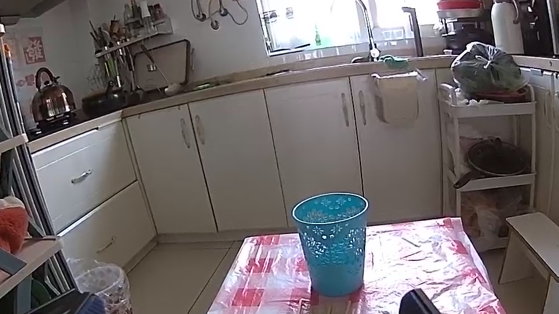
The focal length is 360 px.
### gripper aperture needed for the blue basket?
around 111mm

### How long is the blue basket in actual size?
around 196mm

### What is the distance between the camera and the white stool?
around 835mm

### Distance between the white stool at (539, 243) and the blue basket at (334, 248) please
around 784mm

